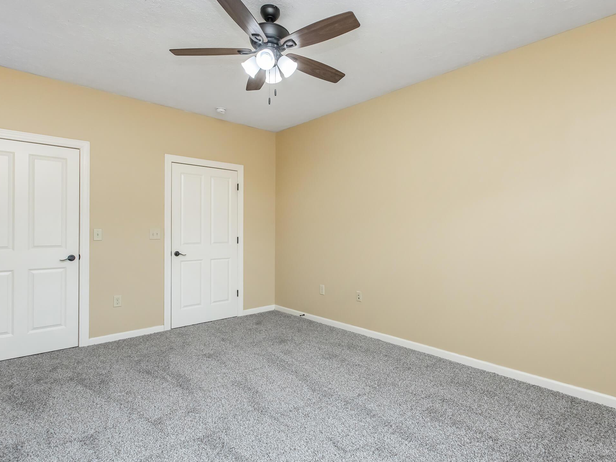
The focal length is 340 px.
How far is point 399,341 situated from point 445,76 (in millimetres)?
2629

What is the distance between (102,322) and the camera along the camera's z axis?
3643mm

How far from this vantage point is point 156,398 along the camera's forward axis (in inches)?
96.4

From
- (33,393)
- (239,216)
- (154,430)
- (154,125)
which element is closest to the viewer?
(154,430)

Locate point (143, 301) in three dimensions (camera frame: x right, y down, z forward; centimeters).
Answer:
(-186, 80, 392)

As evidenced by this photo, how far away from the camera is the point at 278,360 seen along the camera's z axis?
10.3 feet

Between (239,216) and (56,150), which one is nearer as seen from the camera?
(56,150)

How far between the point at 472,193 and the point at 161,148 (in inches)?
133

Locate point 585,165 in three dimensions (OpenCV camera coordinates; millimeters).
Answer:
(1965, -465, 2397)

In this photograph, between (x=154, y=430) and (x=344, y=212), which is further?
(x=344, y=212)

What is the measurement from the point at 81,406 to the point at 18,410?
0.38 metres

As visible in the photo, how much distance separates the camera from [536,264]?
2.63 m

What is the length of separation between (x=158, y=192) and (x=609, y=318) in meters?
4.30

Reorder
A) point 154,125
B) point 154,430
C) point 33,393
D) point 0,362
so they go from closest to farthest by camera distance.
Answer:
point 154,430, point 33,393, point 0,362, point 154,125

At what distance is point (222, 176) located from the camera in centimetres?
456

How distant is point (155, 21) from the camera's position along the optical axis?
2.39m

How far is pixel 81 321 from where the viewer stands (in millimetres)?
3517

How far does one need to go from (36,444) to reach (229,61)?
2.92m

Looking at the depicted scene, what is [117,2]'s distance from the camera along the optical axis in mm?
2211

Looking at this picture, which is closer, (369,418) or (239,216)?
(369,418)

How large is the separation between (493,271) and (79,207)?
3.95m

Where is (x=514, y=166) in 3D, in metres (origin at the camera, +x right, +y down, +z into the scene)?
(1.67, -0.52, 2.74)

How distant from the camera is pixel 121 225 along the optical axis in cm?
376
